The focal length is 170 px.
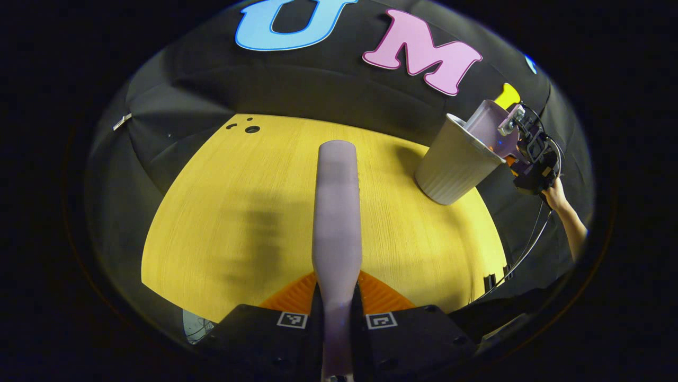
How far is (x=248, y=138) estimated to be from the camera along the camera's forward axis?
47.9 centimetres

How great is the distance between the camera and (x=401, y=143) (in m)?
0.659

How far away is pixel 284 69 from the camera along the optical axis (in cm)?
38.9

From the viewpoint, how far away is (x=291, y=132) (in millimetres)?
539

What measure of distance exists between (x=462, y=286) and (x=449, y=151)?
15.52 inches

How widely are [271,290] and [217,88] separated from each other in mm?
763

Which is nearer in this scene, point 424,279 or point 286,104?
point 424,279

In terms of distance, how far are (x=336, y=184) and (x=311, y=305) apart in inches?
3.78

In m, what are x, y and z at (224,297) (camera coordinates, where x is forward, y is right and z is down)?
(0.190, -0.198, 0.202)

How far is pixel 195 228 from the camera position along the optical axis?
0.255m

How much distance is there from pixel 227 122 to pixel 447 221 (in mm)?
890

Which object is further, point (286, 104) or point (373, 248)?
point (286, 104)

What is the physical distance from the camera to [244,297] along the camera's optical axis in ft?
0.668

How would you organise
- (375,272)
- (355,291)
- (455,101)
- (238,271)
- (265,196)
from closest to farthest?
(355,291) < (238,271) < (375,272) < (265,196) < (455,101)

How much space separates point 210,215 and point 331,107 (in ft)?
1.826

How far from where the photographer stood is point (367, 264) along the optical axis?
300 mm

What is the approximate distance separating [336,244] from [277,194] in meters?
0.297

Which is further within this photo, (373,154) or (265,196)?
(373,154)

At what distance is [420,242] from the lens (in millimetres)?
356

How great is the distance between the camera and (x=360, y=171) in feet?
1.580

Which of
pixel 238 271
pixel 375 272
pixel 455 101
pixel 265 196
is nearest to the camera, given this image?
pixel 238 271

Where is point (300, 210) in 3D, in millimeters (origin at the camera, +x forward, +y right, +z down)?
(351, -82, 38)

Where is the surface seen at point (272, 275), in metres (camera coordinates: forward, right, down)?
(0.246, -0.115, 0.159)
